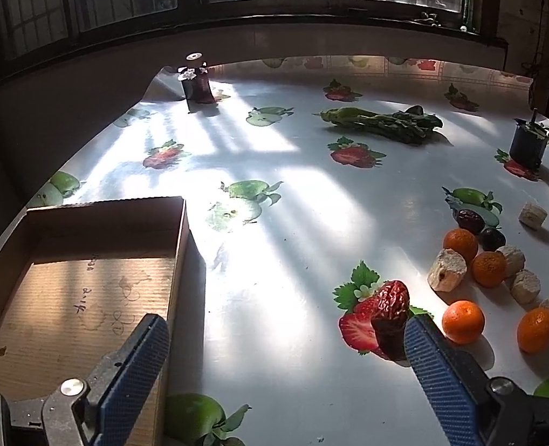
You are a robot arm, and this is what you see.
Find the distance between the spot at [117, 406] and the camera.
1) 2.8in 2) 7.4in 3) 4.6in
1
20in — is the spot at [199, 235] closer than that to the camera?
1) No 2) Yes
2
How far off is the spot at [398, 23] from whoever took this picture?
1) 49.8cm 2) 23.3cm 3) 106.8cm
3
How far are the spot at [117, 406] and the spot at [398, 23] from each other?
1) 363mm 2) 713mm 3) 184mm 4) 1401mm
4
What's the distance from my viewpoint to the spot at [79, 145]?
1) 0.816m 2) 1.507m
2
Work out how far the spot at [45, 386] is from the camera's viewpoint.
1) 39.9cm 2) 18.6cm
2
